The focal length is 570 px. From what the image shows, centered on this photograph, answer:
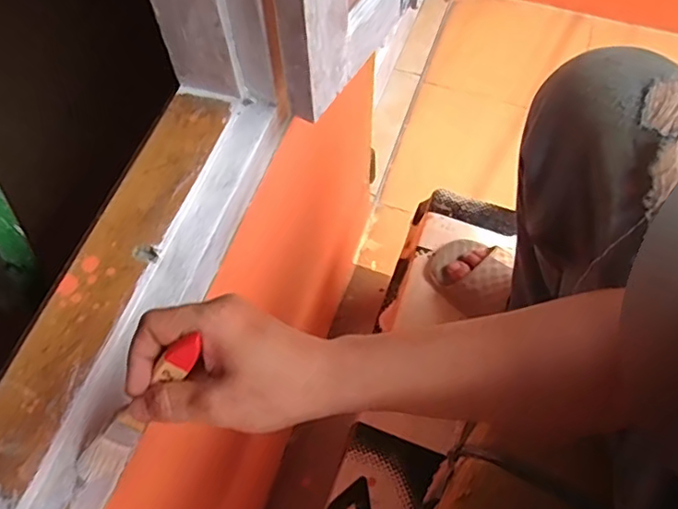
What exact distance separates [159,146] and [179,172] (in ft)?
0.112

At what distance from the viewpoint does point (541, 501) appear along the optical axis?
480 millimetres

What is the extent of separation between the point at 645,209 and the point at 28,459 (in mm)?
444

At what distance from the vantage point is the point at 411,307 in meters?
0.794

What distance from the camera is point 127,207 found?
18.36 inches

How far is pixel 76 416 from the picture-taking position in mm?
397

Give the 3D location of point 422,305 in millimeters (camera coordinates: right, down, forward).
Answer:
(114, 70, 789)

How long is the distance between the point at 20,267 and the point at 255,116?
0.326 meters

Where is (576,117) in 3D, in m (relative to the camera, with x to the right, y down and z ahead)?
(0.162, -0.093, 0.389)

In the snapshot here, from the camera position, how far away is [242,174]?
0.505 meters

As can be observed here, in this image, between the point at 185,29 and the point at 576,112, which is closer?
the point at 576,112

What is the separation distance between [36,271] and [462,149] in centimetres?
104.8

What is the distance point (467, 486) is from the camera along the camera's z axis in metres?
0.482

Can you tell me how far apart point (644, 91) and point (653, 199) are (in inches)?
2.82

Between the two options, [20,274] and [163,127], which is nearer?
[163,127]

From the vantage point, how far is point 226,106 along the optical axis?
0.520 metres

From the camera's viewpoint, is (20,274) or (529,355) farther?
(20,274)

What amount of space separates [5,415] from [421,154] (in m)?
1.166

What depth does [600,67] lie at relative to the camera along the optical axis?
1.298ft

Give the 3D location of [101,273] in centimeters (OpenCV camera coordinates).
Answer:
(-18.5, 1.4, 44.4)

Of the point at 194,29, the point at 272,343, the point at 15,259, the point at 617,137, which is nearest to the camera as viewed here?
the point at 272,343

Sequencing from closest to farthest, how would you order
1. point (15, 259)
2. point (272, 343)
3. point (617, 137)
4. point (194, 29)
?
point (272, 343) → point (617, 137) → point (194, 29) → point (15, 259)

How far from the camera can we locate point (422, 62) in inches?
59.06
